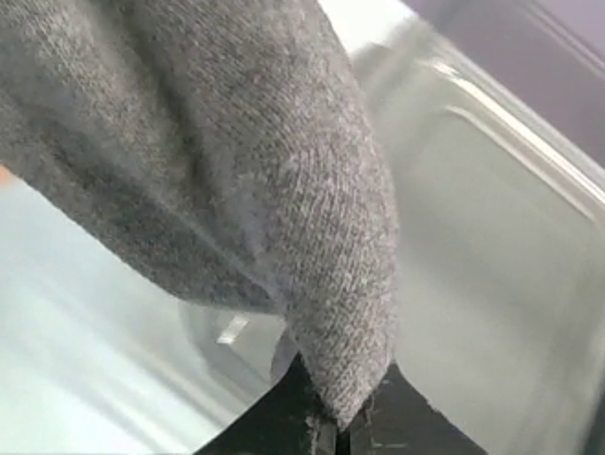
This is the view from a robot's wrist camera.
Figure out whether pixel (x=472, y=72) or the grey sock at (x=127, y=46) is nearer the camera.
the grey sock at (x=127, y=46)
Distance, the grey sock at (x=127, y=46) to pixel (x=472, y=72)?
roughly 559 millimetres
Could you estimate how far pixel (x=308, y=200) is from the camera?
roughly 107 millimetres
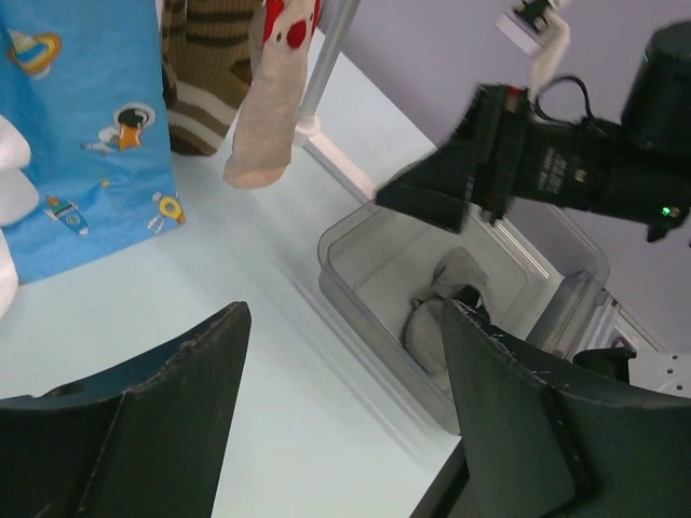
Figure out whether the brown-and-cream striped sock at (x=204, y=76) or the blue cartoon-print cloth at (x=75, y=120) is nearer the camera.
the blue cartoon-print cloth
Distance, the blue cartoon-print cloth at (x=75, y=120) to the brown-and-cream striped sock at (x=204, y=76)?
roughly 130 millimetres
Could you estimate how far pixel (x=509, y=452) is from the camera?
roughly 89 millimetres
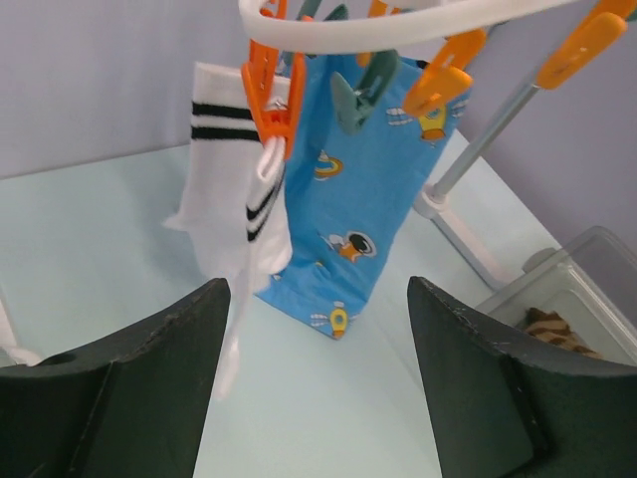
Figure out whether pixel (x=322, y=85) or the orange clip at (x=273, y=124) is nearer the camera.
the orange clip at (x=273, y=124)
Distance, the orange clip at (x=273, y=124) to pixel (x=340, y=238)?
roughly 234 millimetres
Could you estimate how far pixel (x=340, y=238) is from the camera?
roughly 422 millimetres
